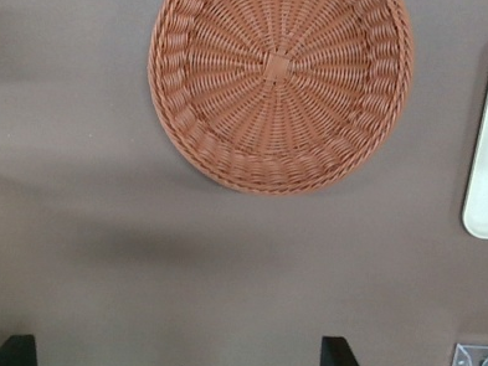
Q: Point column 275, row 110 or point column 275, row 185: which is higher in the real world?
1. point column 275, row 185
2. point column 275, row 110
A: 1.
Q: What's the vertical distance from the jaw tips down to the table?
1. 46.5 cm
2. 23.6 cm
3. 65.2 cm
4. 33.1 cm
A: 1.
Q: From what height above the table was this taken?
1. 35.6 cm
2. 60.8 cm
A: 2.
